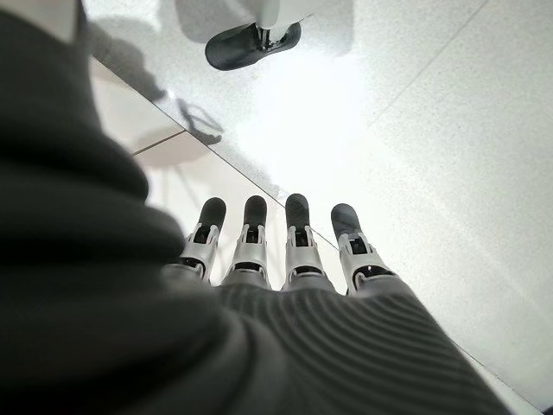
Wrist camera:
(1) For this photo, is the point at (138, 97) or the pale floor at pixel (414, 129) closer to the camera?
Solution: point at (138, 97)
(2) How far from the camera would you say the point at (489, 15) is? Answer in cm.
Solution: 47.3
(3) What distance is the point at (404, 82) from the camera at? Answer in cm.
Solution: 51.9
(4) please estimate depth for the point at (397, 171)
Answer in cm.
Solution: 58.9
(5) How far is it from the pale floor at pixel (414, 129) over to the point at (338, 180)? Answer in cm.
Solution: 18.8
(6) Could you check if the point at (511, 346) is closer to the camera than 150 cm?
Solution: Yes.
